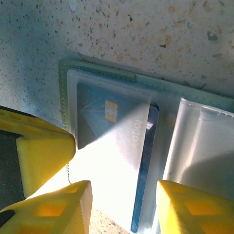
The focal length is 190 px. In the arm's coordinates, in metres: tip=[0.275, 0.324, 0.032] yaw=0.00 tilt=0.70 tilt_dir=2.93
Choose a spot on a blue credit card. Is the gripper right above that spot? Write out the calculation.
Blue credit card: at (106, 122)
Where the gripper would land: (144, 172)
Gap right in the picture ~ -0.028 m
Gap up in the picture ~ 0.023 m
Picture right, in the arm's axes = (cos(yaw), sin(yaw)) = (cos(0.00), sin(0.00)) = (1.000, 0.000)
Picture up, in the arm's axes = (-sin(yaw), cos(yaw)) = (0.000, 1.000)
Move = gap right * picture right + gap up * picture up = -0.028 * (1.000, 0.000) + 0.023 * (0.000, 1.000) = (-0.028, 0.023) m
Target = tip + move = (0.275, 0.324) + (-0.028, 0.023) = (0.247, 0.347) m
Length of the move = sqrt((-0.028)**2 + 0.023**2) = 0.036 m
Lined up (within 0.02 m)? 0.036 >= 0.02, so no
